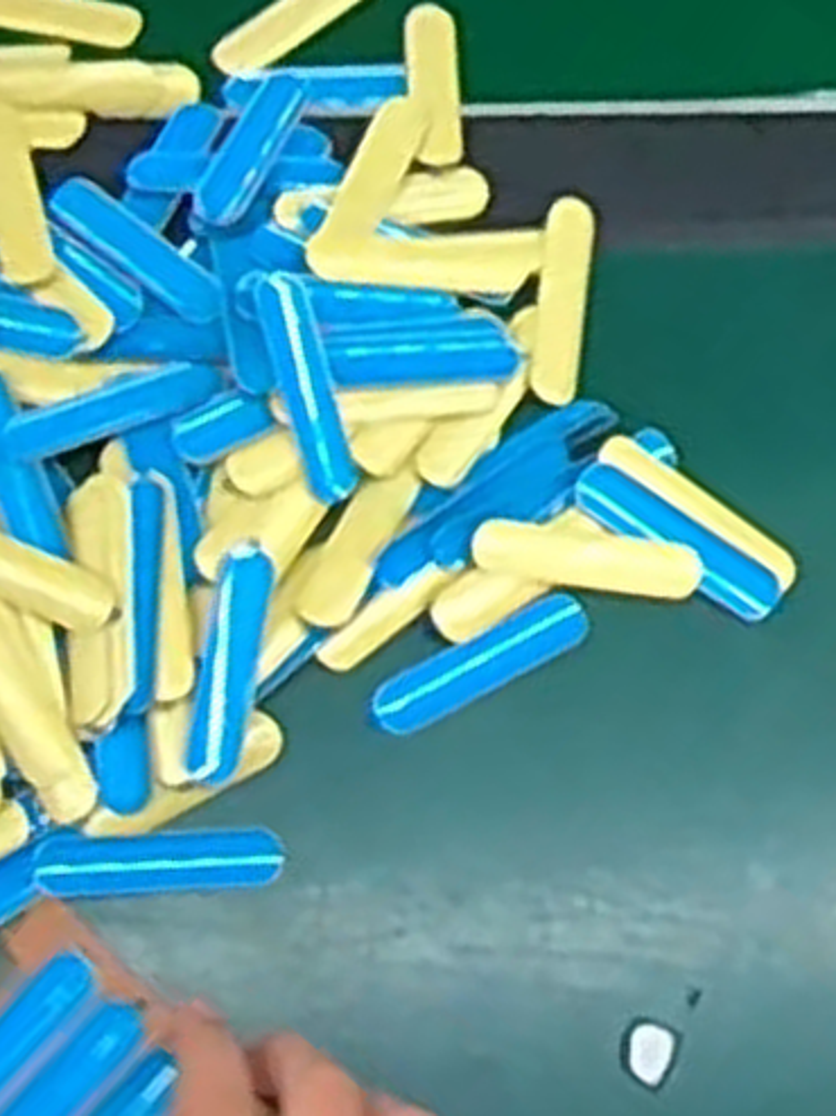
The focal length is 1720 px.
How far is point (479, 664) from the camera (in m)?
0.460
